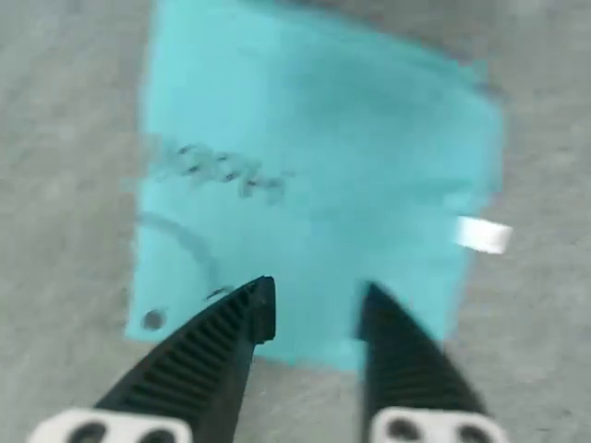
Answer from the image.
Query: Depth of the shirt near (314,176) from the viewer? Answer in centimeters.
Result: 20.7 cm
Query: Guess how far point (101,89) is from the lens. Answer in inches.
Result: 7.6 in
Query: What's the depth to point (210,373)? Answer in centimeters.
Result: 9.2 cm
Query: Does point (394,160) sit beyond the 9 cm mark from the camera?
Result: Yes
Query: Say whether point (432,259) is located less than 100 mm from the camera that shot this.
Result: No
